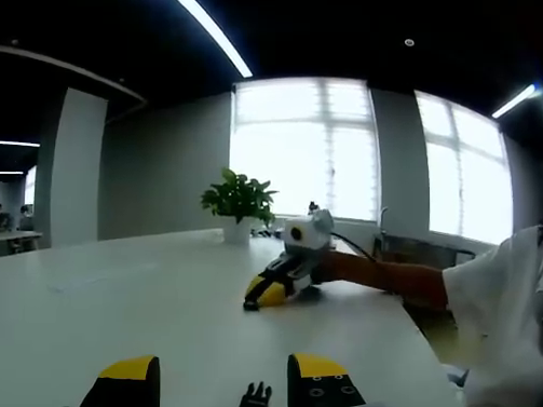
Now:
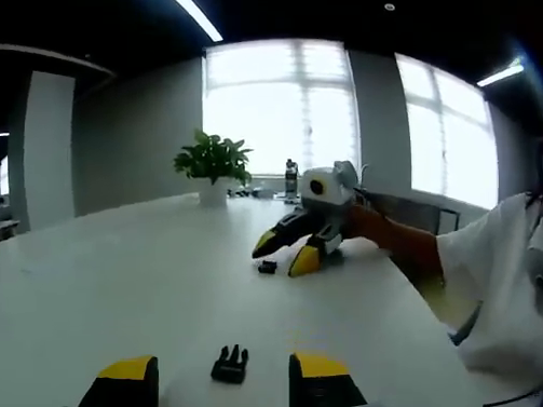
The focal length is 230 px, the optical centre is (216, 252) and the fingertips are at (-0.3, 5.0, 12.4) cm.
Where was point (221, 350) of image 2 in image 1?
[248, 386]
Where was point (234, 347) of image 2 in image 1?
[260, 383]
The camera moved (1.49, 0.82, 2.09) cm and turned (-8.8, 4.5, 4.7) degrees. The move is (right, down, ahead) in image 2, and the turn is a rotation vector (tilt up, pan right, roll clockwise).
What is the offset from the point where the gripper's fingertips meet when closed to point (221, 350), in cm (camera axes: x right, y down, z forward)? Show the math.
In image 1: (248, 386)
Lens distortion: too large to triangulate
Depth ≈ 14.6 cm
Right of the camera ≈ 0.4 cm
Down from the camera ≈ 6.7 cm
Offset = (right, down, depth) − fingertips = (0.4, 6.7, 14.6) − (-0.3, 5.0, 12.4) = (0.7, 1.7, 2.2) cm
If I closed now, would that point be between the fingertips? no
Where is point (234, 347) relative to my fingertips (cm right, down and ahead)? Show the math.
In image 1: (260, 383)
Lens distortion: too large to triangulate
Depth ≈ 14.7 cm
Right of the camera ≈ 1.2 cm
Down from the camera ≈ 6.5 cm
Offset = (right, down, depth) − fingertips = (1.2, 6.5, 14.7) − (-0.3, 5.0, 12.4) = (1.5, 1.5, 2.3) cm
If I closed now, would that point be between the fingertips? no
